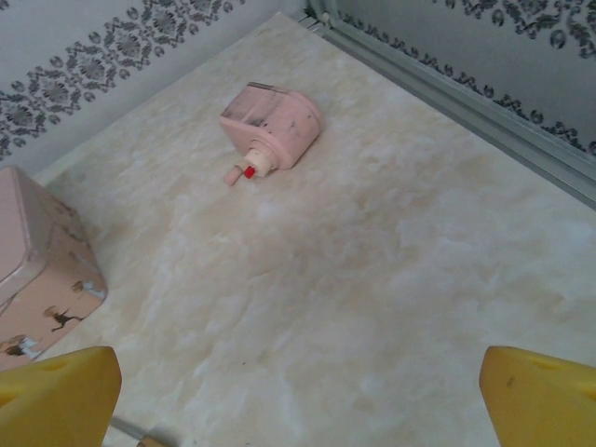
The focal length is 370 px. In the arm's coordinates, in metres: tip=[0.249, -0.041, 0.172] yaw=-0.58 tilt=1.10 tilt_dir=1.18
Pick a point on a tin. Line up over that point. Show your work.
Tin: at (37, 270)
Where the gripper would land: (391, 432)
Offset right in the picture ≈ -0.257 m
Offset up in the picture ≈ 0.116 m
Picture right, in the arm's axes = (cos(yaw), sin(yaw)) = (cos(-0.58), sin(-0.58)) = (0.836, -0.548)
Picture up, in the arm's axes = (-sin(yaw), cos(yaw)) = (0.548, 0.836)
Move = offset right × picture right + offset up × picture up = -0.257 × (0.836, -0.548) + 0.116 × (0.548, 0.836) = (-0.151, 0.238) m
Target = tip + move = (0.249, -0.041) + (-0.151, 0.238) = (0.098, 0.197) m
Distance to move = √((-0.151)² + 0.238²) = 0.282 m
Lined up before the move (within 0.02 m)? 0.282 ≥ 0.02, so no
